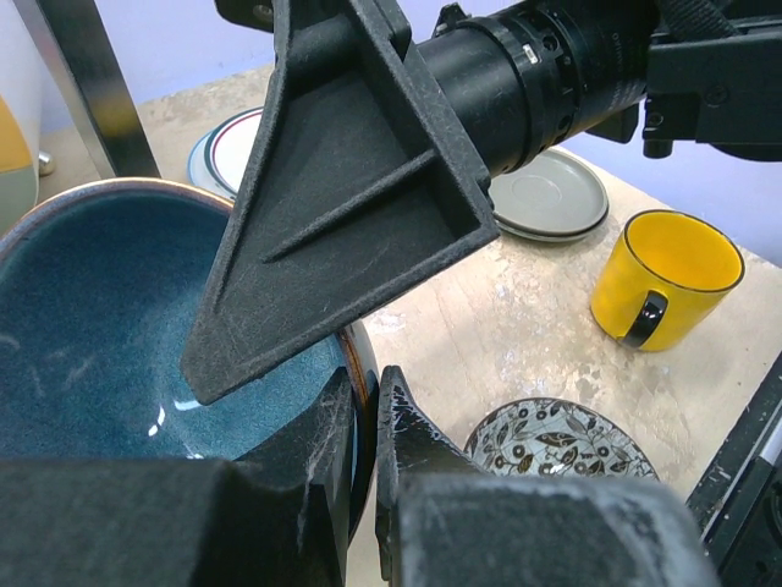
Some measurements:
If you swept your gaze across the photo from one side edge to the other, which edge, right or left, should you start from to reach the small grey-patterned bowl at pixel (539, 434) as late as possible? Left.
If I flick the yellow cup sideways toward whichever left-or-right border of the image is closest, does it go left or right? Right.
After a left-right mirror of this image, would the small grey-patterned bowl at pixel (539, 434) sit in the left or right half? Left.
